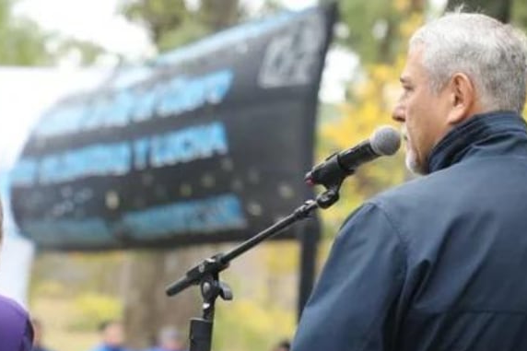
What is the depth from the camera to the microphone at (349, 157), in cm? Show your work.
Edges: (310, 184), (400, 132)
Actual size across the line of sight ≈ 21.4 cm
Size in the image = √((400 - 310)² + (184 - 132)²) = 104 px
Focal length ≈ 2790 px
Depth = focal length × actual size / size in the image = 2790 × 21.4 / 104 = 574.1 cm
